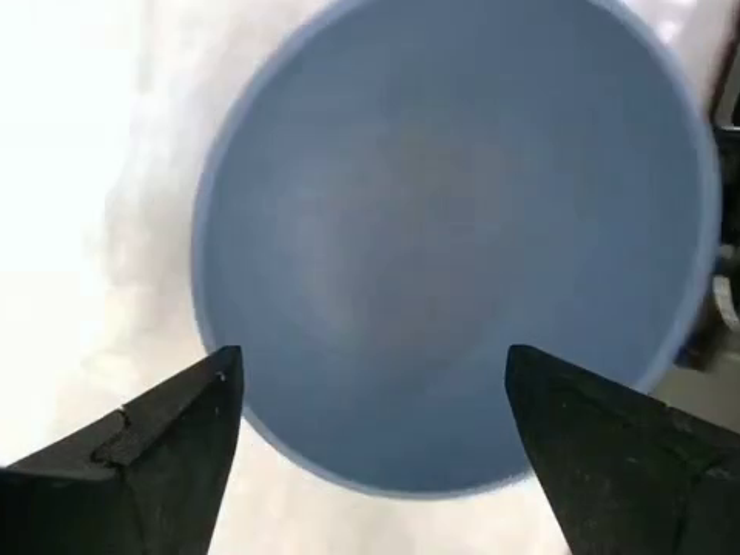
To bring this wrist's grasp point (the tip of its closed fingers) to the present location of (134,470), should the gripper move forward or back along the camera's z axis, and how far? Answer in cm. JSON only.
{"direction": "back", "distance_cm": 5.2}

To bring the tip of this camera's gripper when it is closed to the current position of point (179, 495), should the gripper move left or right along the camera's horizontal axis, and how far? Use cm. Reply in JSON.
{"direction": "left", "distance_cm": 2.9}

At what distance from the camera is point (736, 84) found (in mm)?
245

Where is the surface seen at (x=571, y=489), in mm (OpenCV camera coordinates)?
(34, 36, 86)

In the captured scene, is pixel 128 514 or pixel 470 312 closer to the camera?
pixel 128 514

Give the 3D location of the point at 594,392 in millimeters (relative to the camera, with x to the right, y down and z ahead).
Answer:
(36, 19, 84)

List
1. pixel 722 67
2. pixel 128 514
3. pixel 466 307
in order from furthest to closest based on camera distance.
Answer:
pixel 722 67 → pixel 466 307 → pixel 128 514

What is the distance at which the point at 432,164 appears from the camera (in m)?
0.188

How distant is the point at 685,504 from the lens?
0.063m

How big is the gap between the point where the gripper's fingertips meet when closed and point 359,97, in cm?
9.8

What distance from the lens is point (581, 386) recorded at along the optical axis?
0.086m

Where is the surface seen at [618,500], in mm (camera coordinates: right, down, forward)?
(36, 32, 74)

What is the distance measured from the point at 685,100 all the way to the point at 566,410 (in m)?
0.120

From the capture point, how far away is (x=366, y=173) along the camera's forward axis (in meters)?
0.182

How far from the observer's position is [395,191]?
0.187 metres

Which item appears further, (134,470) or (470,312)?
(470,312)

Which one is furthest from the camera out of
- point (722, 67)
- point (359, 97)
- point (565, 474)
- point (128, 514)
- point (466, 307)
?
point (722, 67)

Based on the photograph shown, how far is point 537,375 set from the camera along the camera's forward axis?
96 mm

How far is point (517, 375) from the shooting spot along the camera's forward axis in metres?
0.104

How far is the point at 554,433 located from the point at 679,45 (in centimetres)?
23.3

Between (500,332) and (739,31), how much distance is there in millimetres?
190

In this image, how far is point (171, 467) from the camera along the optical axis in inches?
2.64

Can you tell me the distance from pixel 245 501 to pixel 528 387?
7.58 inches

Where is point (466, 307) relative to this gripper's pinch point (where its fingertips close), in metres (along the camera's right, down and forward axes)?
(0.037, -0.008, 0.095)

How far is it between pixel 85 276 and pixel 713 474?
0.194m
